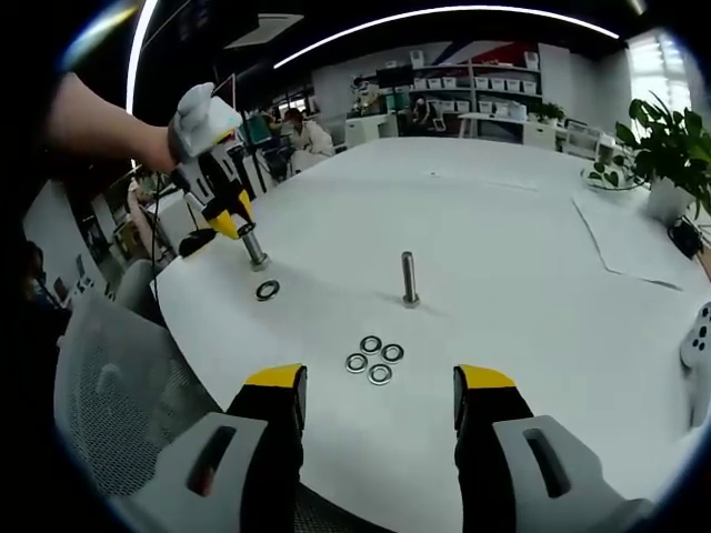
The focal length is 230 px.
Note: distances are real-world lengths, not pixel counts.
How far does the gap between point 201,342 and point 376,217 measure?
0.33m

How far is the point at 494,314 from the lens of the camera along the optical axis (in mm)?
202

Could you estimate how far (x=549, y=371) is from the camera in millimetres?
141

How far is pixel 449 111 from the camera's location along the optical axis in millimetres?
4032

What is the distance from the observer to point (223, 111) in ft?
0.59

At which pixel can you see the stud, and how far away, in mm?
(256,250), 318 mm

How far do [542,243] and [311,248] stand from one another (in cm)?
34.4

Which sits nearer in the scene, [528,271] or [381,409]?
[381,409]

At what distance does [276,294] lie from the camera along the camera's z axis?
11.02 inches

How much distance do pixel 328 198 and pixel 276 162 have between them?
2.48 meters

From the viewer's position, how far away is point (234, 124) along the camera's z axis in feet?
0.64

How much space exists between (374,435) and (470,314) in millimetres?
139

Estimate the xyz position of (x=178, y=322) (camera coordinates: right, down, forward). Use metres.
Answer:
(-0.297, 0.088, 0.266)

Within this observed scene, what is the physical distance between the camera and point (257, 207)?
576 millimetres

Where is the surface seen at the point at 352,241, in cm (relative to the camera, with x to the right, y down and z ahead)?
(-2.6, -3.6, 34.6)

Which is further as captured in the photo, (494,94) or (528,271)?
(494,94)

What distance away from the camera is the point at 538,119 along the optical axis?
2034mm

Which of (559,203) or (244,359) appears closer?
(244,359)
